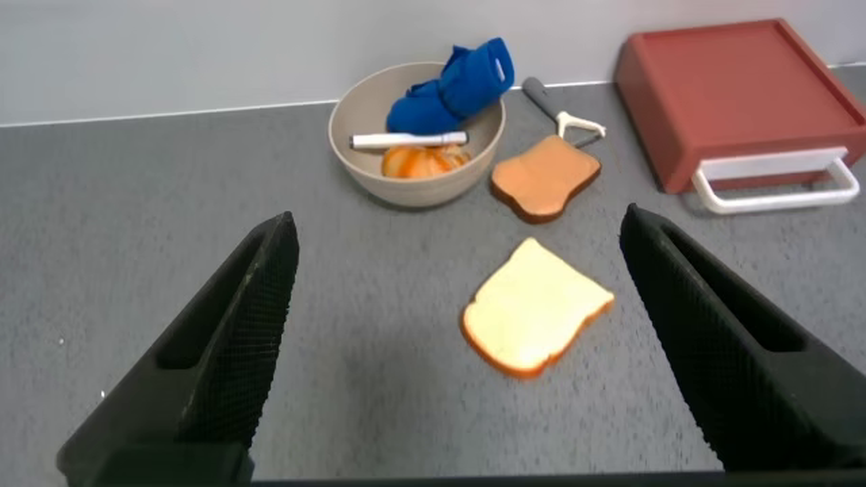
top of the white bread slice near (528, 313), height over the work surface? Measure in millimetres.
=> It reaches 20 mm.
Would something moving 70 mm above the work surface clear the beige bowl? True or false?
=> false
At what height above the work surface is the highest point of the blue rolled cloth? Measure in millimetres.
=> Its top is 136 mm up.
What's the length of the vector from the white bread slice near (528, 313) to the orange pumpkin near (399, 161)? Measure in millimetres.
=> Straight line: 224 mm.
